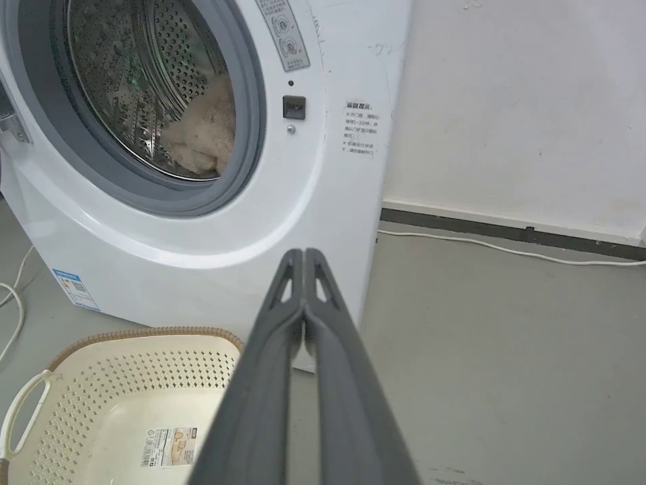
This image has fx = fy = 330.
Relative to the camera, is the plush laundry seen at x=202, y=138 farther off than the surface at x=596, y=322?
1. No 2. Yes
1. No
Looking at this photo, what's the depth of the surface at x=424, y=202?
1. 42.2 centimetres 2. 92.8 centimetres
2. 92.8 centimetres
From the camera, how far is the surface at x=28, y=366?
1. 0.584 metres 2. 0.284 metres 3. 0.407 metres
1. 0.584 metres
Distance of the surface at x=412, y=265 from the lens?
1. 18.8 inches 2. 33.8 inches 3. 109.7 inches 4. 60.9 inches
2. 33.8 inches
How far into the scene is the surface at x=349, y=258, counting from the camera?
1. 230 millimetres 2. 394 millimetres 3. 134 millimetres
2. 394 millimetres
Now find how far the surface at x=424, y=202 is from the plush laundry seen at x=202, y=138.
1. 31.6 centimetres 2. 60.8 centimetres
2. 60.8 centimetres
